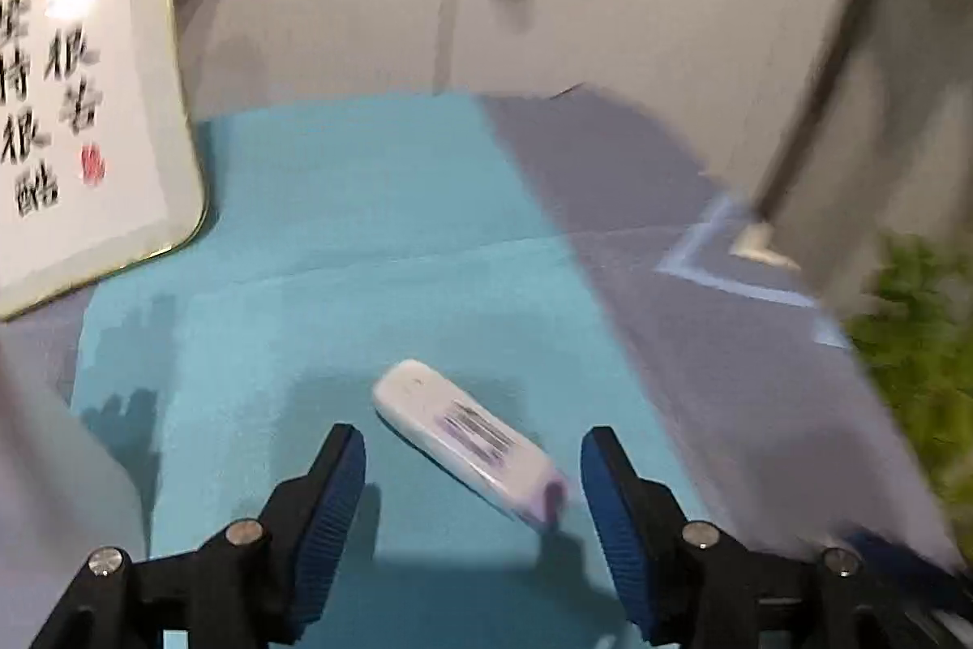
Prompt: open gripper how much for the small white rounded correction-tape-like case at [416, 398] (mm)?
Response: 24 mm.

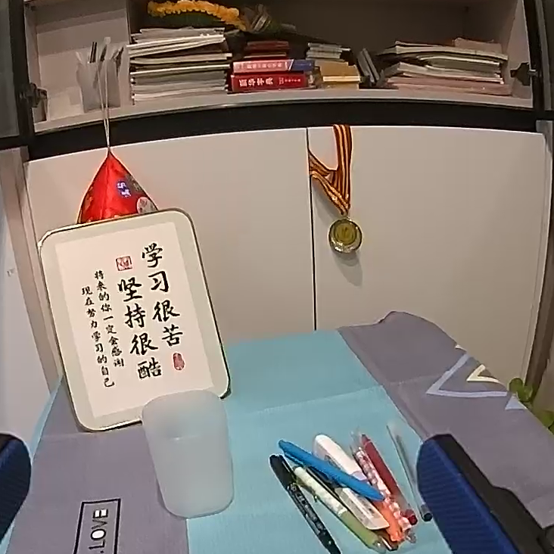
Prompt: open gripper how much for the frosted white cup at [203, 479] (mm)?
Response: 64 mm.

